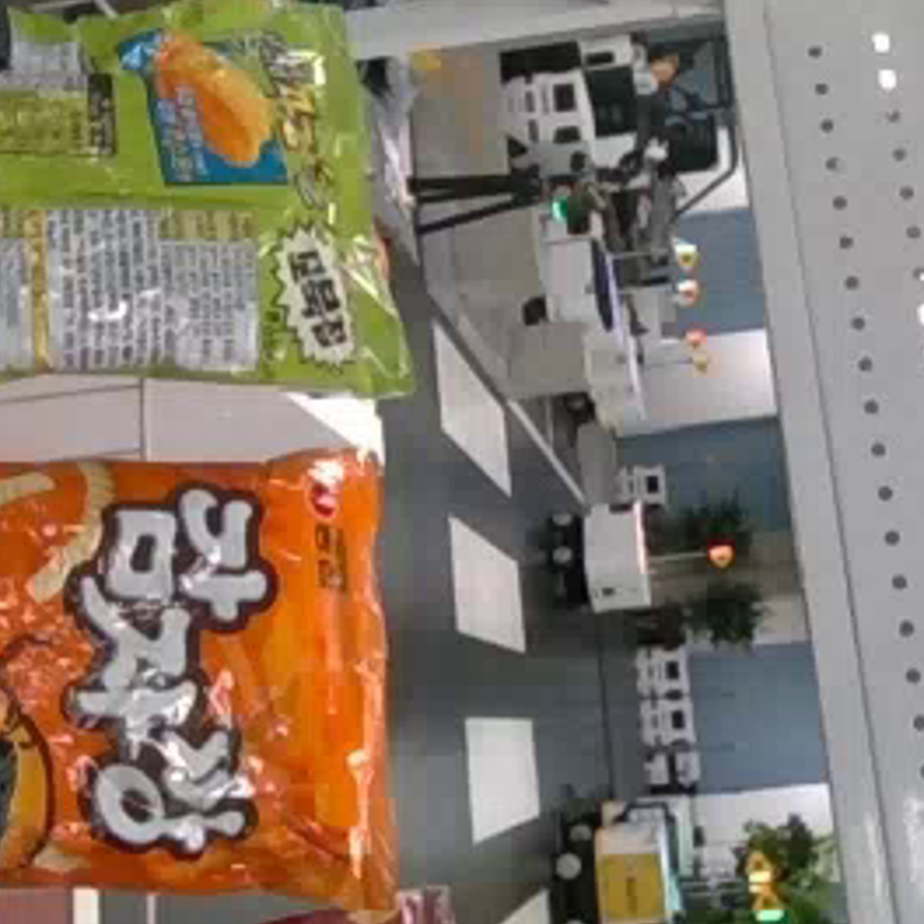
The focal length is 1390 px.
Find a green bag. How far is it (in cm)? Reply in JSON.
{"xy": [138, 204], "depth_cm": 47.3}
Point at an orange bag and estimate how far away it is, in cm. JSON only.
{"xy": [162, 631], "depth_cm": 45.6}
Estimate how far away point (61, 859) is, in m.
0.431
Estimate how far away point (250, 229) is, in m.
0.494
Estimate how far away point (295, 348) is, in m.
0.502
